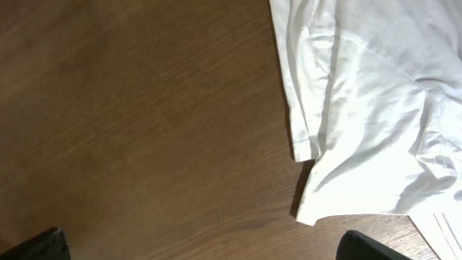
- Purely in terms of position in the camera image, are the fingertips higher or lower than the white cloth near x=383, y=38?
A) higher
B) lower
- B
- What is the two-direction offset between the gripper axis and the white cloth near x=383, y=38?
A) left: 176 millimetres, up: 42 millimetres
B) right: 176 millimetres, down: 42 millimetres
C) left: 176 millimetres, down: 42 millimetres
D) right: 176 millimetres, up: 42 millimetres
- D
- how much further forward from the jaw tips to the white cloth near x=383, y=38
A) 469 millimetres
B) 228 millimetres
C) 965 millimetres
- B
